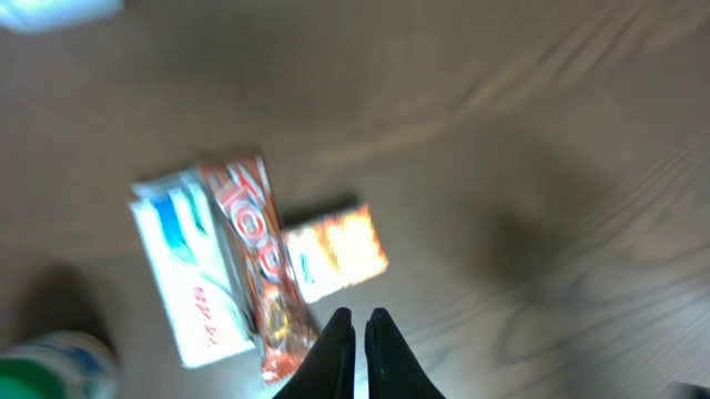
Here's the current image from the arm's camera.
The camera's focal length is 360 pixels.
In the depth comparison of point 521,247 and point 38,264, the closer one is point 38,264.
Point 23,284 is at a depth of 25.7 centimeters.
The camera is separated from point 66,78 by 27.2 centimeters.
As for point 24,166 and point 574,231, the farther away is point 574,231.
